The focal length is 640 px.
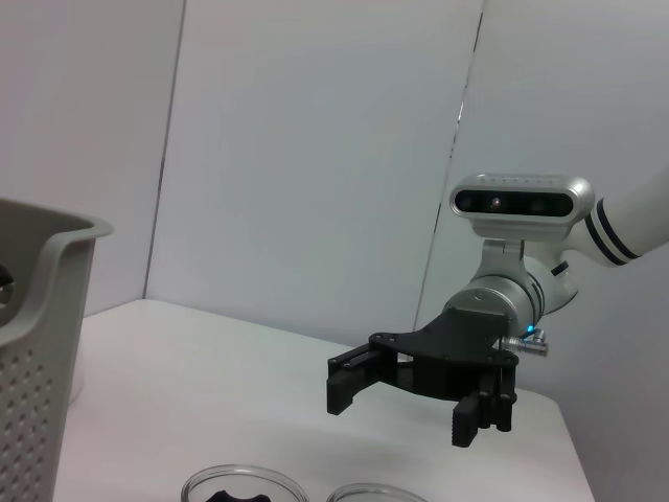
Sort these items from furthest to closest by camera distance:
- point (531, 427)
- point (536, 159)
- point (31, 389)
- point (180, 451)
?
point (536, 159) → point (531, 427) → point (180, 451) → point (31, 389)

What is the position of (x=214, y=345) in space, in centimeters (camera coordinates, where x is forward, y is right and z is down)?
(77.7, -13.8, 11.0)

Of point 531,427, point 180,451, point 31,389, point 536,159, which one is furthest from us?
point 536,159

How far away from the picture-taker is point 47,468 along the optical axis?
1.065 ft

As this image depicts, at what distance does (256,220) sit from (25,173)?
0.33 meters

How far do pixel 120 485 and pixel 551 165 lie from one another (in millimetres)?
636

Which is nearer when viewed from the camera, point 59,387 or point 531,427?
point 59,387

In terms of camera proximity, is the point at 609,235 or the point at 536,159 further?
the point at 536,159

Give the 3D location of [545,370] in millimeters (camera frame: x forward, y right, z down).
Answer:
(858, 291, 155)

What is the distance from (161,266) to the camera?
925 mm

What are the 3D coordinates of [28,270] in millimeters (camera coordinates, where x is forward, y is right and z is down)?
(357, -166, 8)

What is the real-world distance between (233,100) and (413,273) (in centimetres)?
34.0

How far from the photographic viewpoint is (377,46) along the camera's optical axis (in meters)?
0.83

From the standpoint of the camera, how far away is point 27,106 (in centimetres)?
62.0

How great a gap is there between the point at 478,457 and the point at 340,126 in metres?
0.46

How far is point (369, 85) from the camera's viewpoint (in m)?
0.84

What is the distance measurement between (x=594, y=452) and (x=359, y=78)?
58.9 cm

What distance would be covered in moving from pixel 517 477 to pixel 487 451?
49 millimetres

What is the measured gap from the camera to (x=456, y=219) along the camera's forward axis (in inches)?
33.64

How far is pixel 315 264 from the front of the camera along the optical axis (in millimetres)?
893

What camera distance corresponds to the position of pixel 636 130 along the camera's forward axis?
2.630 ft

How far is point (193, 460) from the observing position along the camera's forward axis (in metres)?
0.50

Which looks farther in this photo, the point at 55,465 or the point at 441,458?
the point at 441,458
